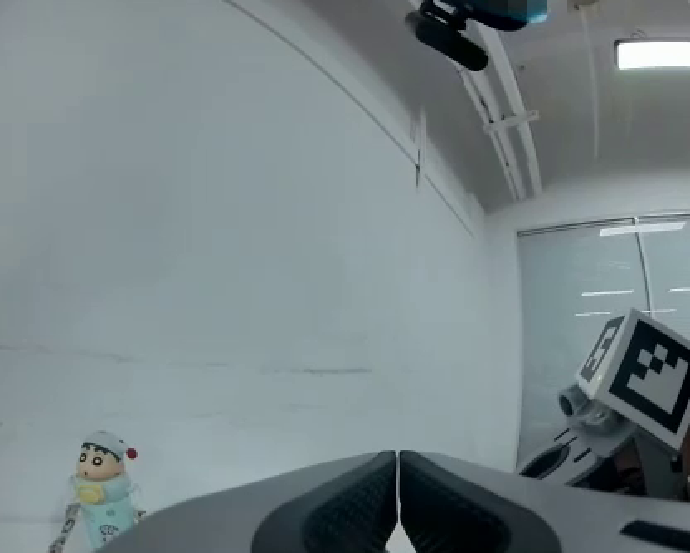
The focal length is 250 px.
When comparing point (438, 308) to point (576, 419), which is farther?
point (438, 308)

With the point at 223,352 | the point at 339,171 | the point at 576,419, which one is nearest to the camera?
the point at 576,419

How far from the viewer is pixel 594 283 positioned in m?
1.40

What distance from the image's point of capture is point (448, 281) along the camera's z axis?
138.6 cm

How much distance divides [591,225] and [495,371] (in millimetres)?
1547

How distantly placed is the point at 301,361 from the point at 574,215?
95.87 inches

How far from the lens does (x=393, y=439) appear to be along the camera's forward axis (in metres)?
0.83

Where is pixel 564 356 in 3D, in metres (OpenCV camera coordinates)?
(1.673, 0.542, 1.387)

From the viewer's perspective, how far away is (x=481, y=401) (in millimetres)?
1503

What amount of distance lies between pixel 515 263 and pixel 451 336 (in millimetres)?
1155

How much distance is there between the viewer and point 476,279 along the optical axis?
5.755 ft

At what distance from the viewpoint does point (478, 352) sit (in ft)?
5.17

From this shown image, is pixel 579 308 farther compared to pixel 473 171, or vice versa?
pixel 473 171

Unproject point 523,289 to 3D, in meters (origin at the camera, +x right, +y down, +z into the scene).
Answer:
(1.501, 0.053, 1.802)

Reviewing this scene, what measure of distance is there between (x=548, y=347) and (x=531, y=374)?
0.843ft

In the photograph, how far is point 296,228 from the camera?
73.7cm

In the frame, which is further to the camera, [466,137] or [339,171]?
[466,137]

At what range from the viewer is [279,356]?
2.041 feet

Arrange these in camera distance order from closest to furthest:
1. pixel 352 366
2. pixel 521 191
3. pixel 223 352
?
pixel 223 352 < pixel 352 366 < pixel 521 191

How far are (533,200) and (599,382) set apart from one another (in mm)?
2584

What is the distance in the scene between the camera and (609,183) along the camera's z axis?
1.48 meters

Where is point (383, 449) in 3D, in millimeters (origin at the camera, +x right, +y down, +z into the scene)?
(126, 642, 783)

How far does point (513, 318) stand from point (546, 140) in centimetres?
193.9
